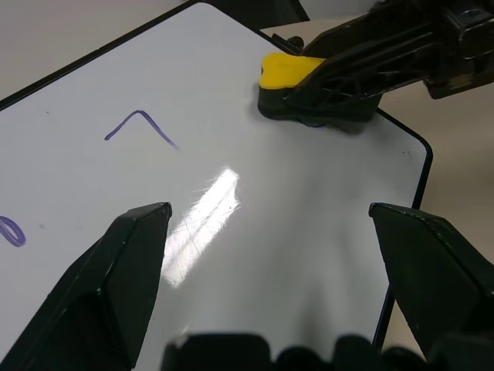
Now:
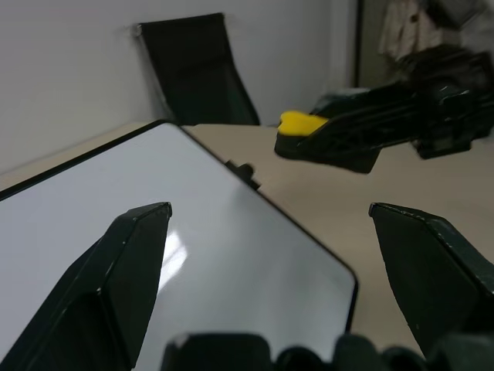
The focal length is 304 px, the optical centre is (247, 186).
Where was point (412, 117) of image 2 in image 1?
moved
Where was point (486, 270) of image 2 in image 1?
on the gripper
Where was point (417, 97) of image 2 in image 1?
moved
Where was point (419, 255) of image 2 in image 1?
on the gripper
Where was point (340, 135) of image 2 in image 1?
moved
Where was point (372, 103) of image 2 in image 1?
moved
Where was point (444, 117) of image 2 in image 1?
moved
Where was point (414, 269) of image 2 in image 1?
on the gripper
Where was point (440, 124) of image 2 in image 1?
moved
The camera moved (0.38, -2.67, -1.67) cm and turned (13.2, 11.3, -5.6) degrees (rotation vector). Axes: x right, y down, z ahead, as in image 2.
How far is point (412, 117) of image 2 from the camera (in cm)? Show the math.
In image 1: it moved, so can't triangulate
Estimated depth ~ 15.8 cm
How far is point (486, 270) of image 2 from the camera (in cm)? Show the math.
In image 1: it moves with the camera, so can't triangulate
Estimated depth ~ 6.2 cm
